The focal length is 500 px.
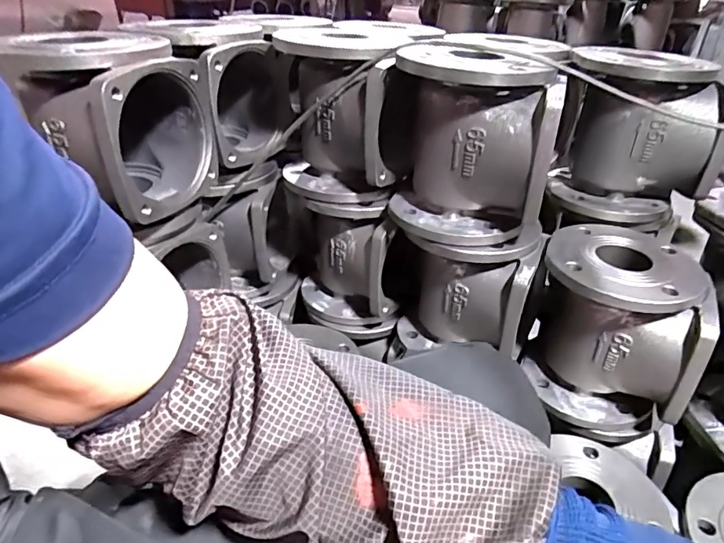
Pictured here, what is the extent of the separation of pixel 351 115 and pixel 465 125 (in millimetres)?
149

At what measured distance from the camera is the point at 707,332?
1.599 feet

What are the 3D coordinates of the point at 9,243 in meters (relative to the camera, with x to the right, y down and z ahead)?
(-0.112, -0.009, 0.171)

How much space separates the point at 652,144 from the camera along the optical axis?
596 millimetres

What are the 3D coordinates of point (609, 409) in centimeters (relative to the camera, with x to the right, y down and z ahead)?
(30.9, 17.1, 59.6)

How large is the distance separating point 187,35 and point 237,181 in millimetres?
191

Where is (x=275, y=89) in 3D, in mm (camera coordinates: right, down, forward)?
(-126, -271, 756)

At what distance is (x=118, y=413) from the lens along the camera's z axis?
0.745ft

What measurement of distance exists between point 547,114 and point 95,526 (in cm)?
48.2

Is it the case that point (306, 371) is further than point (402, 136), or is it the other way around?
point (402, 136)

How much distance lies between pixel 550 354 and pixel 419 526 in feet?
1.569

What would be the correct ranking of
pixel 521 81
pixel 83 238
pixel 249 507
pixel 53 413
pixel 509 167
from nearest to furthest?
pixel 83 238
pixel 53 413
pixel 249 507
pixel 521 81
pixel 509 167

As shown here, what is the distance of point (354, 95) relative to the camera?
598 millimetres

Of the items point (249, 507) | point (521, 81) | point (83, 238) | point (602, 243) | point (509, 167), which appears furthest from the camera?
point (602, 243)

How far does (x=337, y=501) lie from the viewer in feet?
0.794

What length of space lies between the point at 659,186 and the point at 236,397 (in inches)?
24.70

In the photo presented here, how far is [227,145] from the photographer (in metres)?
0.673

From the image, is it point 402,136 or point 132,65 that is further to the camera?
point 402,136

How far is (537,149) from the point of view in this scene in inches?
19.89

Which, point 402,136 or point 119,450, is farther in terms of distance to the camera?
point 402,136

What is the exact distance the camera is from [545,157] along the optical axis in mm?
509

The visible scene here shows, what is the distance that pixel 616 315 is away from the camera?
1.777ft

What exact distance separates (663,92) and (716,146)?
97 millimetres
